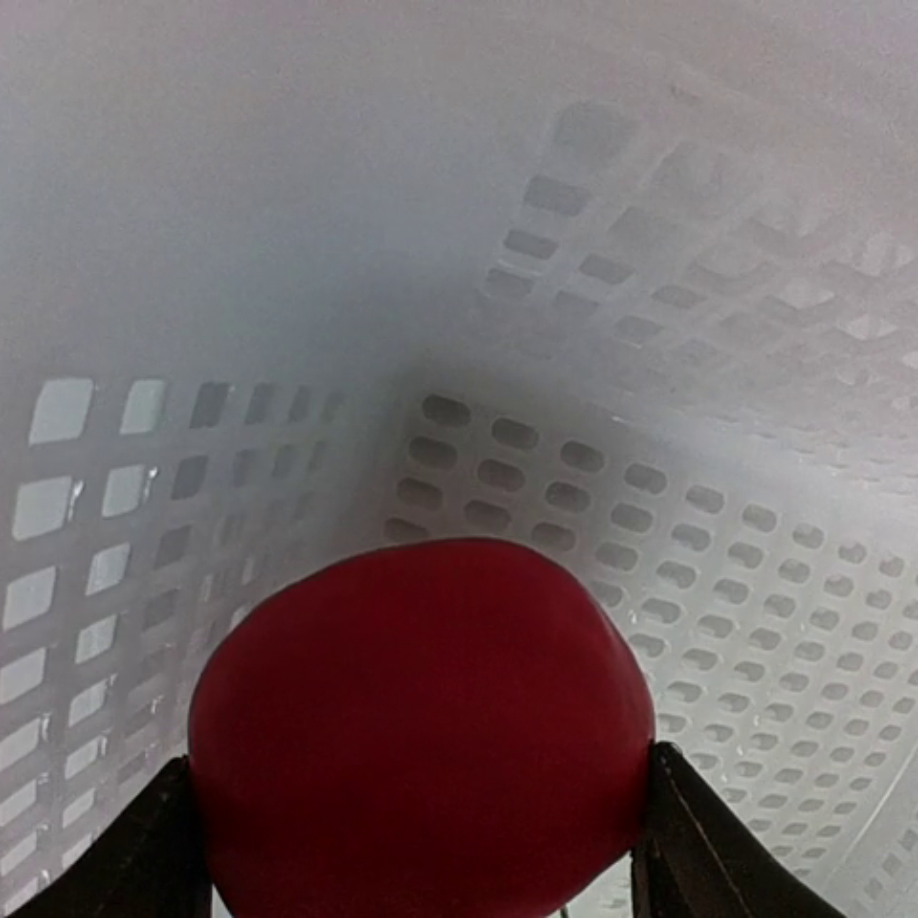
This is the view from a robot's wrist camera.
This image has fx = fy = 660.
Input: From the wrist camera view, how far is the red toy fruit at (415, 727) from the fingertips (mm)?
Output: 21 mm
